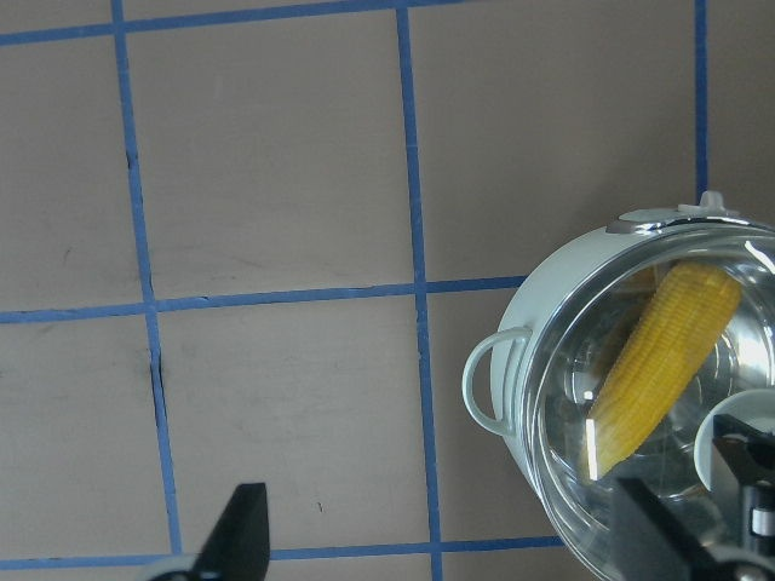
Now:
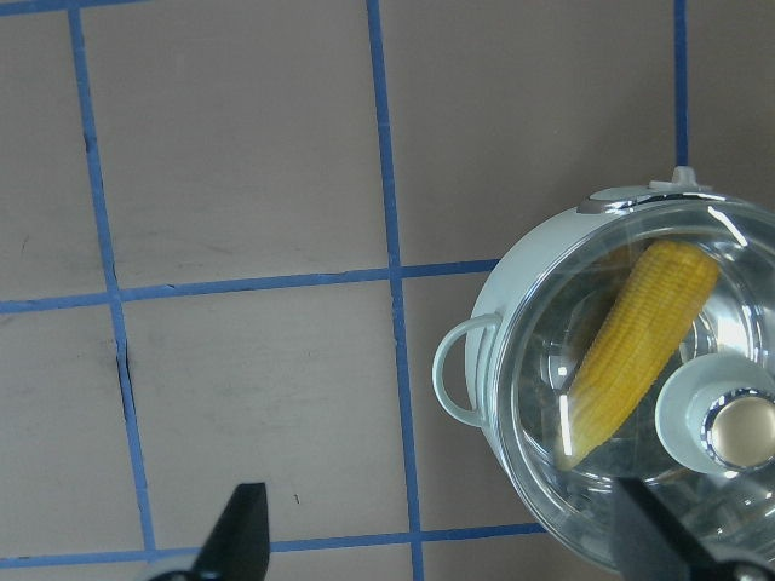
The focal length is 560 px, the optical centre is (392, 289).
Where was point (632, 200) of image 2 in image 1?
[661, 222]
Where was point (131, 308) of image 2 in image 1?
[165, 318]
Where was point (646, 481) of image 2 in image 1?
[669, 496]
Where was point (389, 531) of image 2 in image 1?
[409, 541]
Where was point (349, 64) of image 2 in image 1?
[380, 87]
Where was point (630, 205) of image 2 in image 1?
[659, 226]
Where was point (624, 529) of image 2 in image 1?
on the gripper
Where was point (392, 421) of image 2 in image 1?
[416, 433]
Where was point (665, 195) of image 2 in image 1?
[692, 218]
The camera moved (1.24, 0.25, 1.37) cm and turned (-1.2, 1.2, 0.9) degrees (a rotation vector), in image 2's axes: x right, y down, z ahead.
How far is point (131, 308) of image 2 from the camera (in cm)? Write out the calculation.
In image 1: (165, 318)
Lens distortion: small
Corrected for the turn = (165, 318) rotated by (1.2, -1.2, -0.9) degrees = (152, 310)
Disparity in x = 152 - 131 = 21 px
Pixels from centre = 152 - 392 = -240 px
Depth = (focal length * move right - pixels from centre * move ahead) / disparity = (560 * 1.24 - (-240) * 1.37) / 21 = (694.4 - (-328.8)) / 21 = 1023.2 / 21 = 48.7 cm
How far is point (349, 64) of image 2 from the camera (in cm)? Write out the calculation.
In image 1: (380, 87)
Lens distortion: small
Corrected for the turn = (380, 87) rotated by (1.2, -1.2, -0.9) degrees = (365, 74)
Disparity in x = 365 - 349 = 16 px
Pixels from centre = 365 - 392 = -27 px
Depth = (focal length * move right - pixels from centre * move ahead) / disparity = (560 * 1.24 - (-27) * 1.37) / 16 = (694.4 - (-36.99)) / 16 = 731.39 / 16 = 45.7 cm
